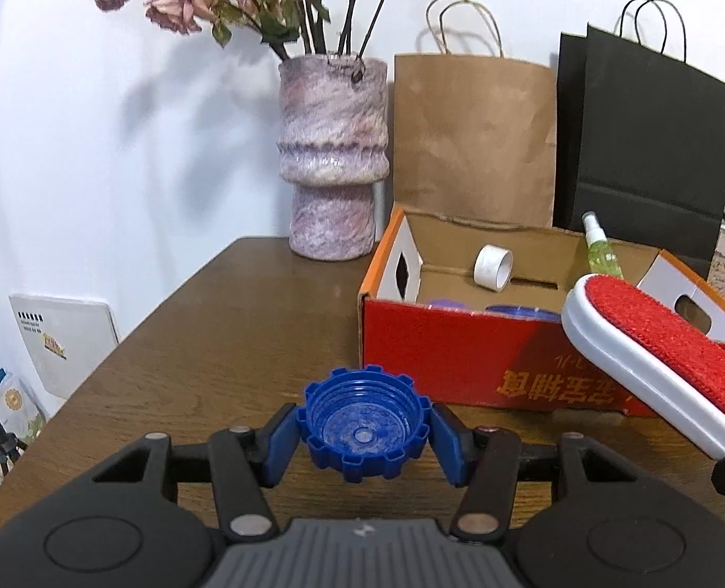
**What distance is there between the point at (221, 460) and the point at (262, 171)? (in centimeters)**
Estimated: 52.2 centimeters.

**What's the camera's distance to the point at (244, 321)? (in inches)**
Around 13.1 inches.

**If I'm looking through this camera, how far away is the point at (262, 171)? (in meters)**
0.540 meters from the camera.

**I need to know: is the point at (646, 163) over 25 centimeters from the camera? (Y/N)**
Y

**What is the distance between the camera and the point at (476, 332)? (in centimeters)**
The point at (476, 332) sits about 20.9 centimeters away.

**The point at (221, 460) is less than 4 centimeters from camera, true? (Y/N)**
N

